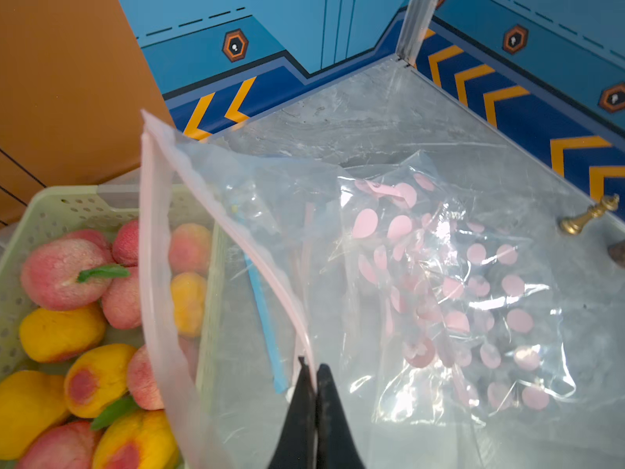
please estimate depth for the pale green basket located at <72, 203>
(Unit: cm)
32.3
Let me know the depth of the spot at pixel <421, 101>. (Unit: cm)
56.3
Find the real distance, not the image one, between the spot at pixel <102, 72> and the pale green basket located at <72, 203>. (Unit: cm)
16.4
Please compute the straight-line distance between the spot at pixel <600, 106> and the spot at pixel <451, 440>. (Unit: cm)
57.9
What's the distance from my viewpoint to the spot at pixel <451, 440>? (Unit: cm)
29.3
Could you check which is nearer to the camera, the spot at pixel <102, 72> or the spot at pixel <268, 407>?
spot at pixel <268, 407>
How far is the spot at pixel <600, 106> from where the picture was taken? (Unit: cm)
45.2
